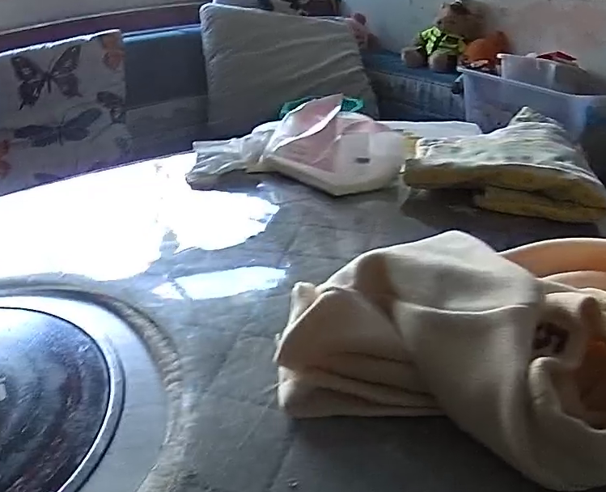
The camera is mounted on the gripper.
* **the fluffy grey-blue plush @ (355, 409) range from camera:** not in the image
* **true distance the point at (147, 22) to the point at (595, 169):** 166 cm
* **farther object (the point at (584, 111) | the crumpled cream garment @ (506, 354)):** the point at (584, 111)
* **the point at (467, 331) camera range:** 25 cm
